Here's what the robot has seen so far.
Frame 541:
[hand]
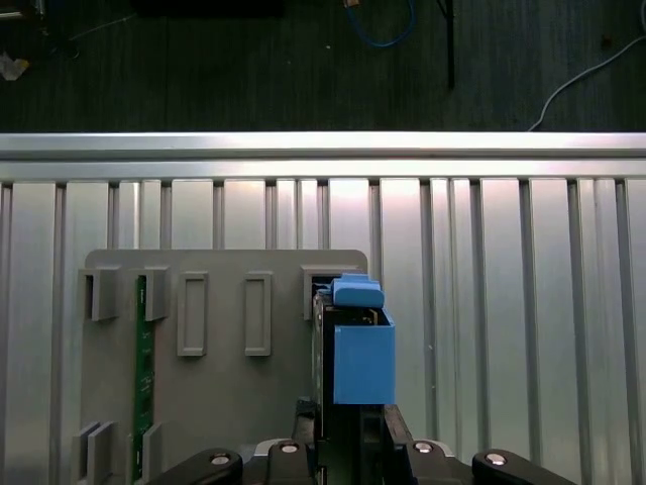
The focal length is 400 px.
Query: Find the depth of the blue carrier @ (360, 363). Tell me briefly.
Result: About 5.1 in from the camera.
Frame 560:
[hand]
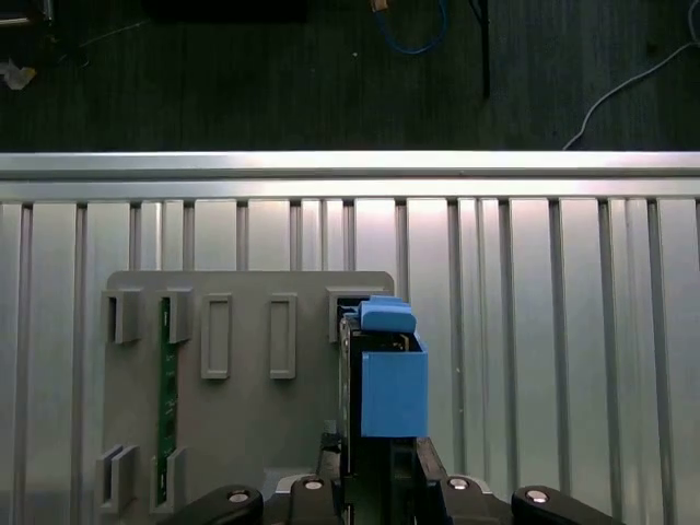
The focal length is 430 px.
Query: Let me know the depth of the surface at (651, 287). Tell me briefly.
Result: 13.1 in from the camera.
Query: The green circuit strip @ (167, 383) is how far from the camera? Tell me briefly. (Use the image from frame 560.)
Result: About 11.3 in from the camera.
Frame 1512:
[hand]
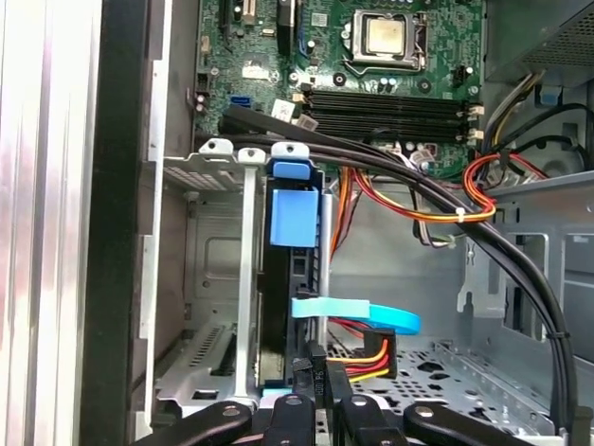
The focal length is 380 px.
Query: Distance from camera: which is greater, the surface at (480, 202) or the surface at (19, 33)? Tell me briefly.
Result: The surface at (19, 33).
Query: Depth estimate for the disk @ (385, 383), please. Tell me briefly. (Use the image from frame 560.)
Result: Close to 4.9 in.
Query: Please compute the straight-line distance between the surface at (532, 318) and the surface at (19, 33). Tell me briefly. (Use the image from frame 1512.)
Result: The distance is about 20.1 in.
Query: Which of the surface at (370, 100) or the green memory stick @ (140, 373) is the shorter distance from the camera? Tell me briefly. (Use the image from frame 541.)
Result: The green memory stick @ (140, 373) is nearer.
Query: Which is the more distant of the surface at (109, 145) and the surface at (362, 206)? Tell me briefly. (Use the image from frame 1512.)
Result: The surface at (362, 206) sits farther back.
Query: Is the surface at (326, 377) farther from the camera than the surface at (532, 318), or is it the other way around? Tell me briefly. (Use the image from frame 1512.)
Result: The surface at (532, 318) is farther.
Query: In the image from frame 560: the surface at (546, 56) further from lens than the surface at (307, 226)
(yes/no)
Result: Yes
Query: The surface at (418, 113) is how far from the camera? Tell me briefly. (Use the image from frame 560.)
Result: About 46.3 in from the camera.
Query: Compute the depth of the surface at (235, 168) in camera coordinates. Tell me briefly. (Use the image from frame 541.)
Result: The camera is 12.0 in from the surface at (235, 168).
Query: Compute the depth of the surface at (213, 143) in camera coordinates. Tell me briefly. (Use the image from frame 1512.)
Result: It's 6.9 in away.
